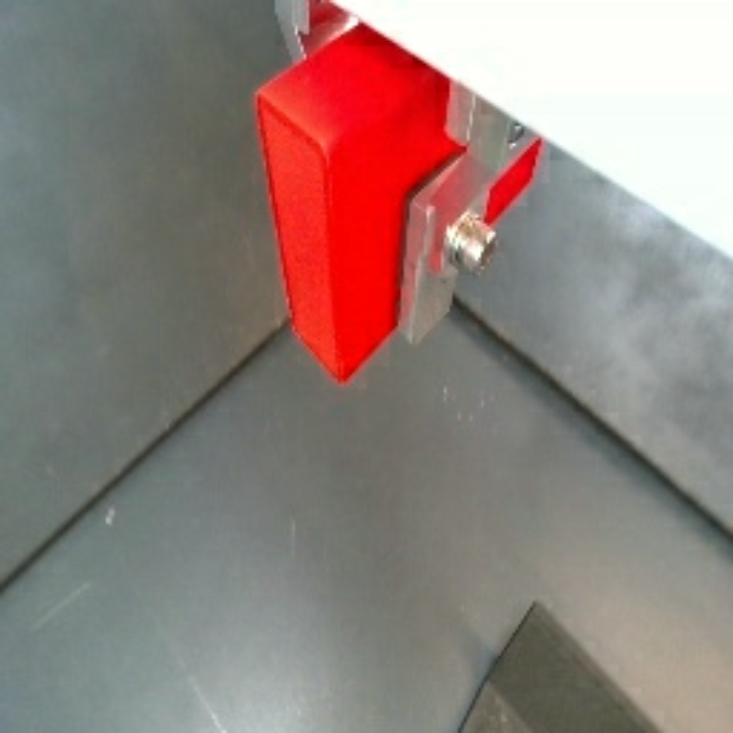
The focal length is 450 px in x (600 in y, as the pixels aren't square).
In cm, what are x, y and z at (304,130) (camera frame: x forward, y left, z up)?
(9.4, 1.1, 3.8)

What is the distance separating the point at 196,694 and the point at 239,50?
0.285 metres

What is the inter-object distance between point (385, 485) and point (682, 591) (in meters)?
0.176

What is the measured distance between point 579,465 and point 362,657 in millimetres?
165

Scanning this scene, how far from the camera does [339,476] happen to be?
0.277 metres

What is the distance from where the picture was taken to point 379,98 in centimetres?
9.7

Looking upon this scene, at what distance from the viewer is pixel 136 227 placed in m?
0.261

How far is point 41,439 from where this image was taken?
0.240 m

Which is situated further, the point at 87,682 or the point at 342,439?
the point at 342,439

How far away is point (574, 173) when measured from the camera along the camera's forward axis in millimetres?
298

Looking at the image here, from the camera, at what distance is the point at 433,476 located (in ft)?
0.917

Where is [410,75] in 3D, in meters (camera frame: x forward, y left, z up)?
(0.100, -0.012, 0.050)

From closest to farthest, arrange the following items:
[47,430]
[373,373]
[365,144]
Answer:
[365,144]
[47,430]
[373,373]

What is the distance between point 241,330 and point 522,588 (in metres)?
0.210

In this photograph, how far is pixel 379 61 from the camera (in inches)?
4.03

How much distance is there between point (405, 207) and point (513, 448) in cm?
20.7

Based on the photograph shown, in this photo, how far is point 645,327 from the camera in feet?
0.917

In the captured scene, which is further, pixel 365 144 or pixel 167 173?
pixel 167 173

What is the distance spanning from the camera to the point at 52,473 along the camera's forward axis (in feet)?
0.801

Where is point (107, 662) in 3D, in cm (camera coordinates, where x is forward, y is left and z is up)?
(22.6, 12.7, -11.2)

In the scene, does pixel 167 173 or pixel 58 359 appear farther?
pixel 167 173

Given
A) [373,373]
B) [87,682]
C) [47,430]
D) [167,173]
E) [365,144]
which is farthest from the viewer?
[373,373]

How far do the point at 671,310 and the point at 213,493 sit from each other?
29.2 cm
